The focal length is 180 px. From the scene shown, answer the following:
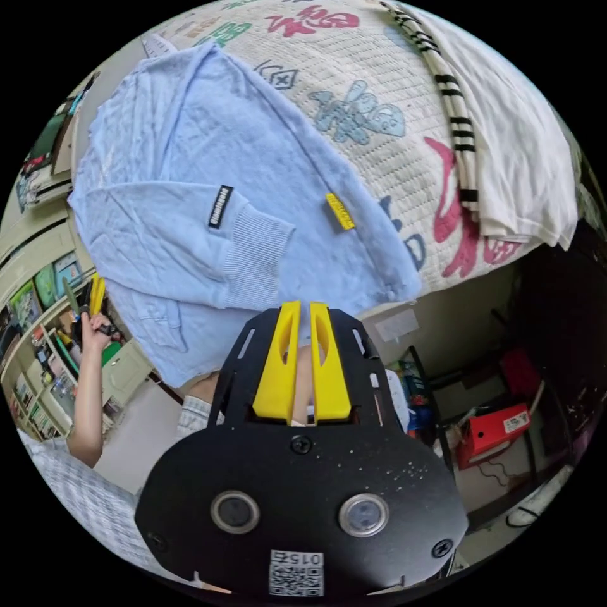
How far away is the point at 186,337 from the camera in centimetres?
35.3

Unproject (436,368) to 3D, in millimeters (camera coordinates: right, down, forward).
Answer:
(986, 452, 1085)

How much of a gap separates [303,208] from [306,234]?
0.031 m

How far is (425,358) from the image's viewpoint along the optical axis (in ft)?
3.473

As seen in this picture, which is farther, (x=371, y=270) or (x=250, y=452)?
(x=371, y=270)

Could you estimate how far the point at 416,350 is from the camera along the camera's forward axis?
1.044 metres

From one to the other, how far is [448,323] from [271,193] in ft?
3.915

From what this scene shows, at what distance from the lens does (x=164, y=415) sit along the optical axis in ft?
6.468

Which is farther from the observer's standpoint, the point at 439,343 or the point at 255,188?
the point at 439,343

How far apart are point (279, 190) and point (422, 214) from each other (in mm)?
178

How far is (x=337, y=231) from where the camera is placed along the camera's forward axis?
20.1 centimetres

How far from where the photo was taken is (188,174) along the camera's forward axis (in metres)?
0.175

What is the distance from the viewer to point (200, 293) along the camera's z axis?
0.267 meters

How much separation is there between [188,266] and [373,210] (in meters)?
0.285

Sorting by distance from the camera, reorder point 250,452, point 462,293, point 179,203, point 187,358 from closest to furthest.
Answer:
point 250,452, point 179,203, point 187,358, point 462,293

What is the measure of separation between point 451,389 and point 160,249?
169.7 cm

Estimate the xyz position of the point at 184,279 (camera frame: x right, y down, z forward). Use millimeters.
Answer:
(-212, -51, 267)

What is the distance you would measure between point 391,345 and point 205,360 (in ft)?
3.487

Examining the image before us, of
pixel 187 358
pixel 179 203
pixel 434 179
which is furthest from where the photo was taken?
pixel 187 358

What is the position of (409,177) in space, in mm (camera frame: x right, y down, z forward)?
(122, -154, 155)

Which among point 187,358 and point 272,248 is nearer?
point 272,248

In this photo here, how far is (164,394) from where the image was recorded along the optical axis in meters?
2.108

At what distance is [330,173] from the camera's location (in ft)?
0.547
